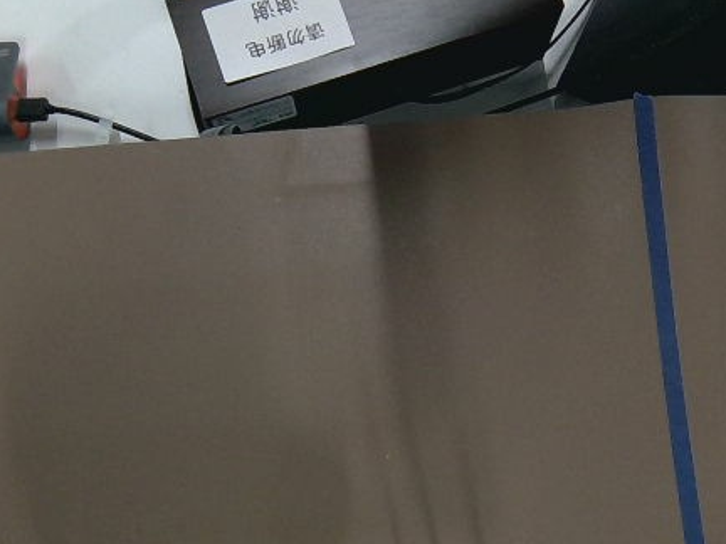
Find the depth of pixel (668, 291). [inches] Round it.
16
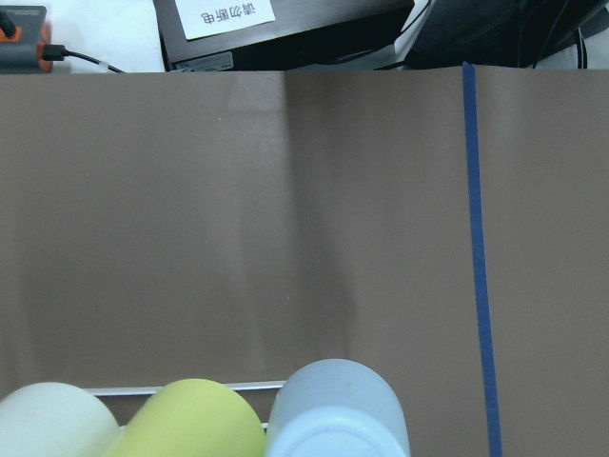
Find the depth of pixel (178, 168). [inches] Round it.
13
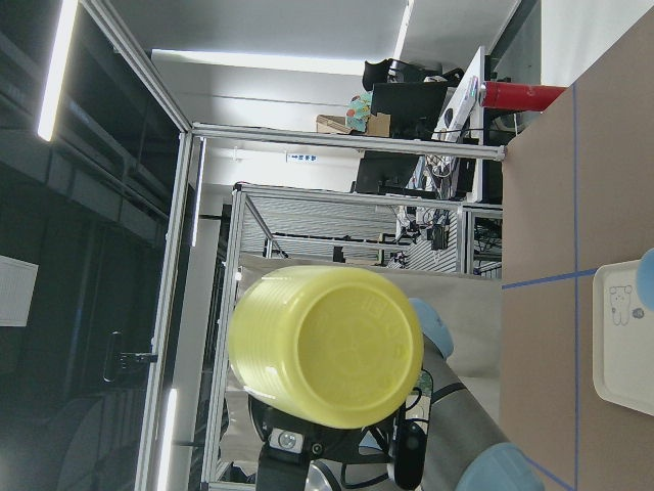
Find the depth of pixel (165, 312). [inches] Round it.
50
